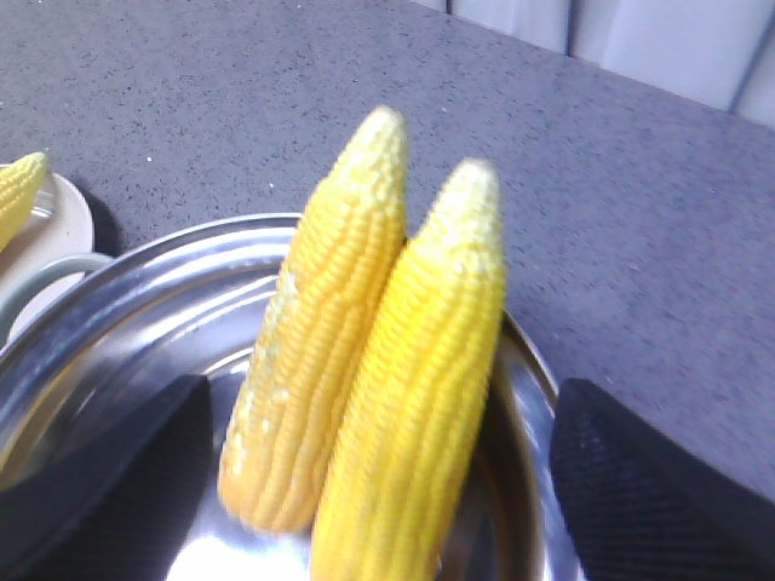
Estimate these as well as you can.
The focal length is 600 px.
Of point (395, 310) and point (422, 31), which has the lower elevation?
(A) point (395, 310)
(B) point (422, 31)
(B)
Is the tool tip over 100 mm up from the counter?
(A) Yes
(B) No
(A)
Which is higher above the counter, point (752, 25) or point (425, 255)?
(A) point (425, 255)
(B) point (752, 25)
(A)
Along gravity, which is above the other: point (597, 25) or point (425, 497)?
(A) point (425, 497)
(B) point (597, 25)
(A)
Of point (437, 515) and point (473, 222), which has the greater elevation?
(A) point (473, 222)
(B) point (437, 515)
(A)
